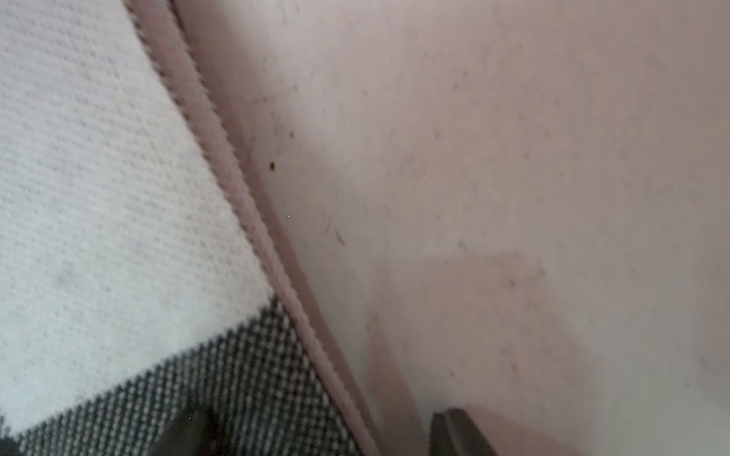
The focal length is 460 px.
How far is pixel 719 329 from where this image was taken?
88 millimetres

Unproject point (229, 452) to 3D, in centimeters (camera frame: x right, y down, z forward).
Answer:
(-2.7, 4.1, 9.4)

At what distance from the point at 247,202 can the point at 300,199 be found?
0.043 feet

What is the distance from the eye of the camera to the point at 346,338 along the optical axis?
0.102 meters

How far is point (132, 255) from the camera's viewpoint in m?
0.085

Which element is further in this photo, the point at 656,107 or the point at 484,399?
the point at 484,399

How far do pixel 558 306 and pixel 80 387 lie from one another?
0.097m

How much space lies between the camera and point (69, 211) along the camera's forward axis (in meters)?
0.083

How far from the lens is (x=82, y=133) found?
7.8 centimetres

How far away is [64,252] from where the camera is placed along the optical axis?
0.085 m

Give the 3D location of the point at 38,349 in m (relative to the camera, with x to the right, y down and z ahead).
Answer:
(-0.067, 0.023, 0.092)

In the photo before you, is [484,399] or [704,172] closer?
[704,172]

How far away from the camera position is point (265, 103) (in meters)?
0.087

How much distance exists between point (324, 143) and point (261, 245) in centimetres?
2.2

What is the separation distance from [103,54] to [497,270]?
80 mm

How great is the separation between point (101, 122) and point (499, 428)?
9.6 cm

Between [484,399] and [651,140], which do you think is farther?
[484,399]

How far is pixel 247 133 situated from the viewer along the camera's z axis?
0.295 feet

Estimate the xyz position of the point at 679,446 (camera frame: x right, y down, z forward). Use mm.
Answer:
(59, 38, 96)

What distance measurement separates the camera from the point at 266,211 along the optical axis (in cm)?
9.6

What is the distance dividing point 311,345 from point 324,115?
4.1 centimetres
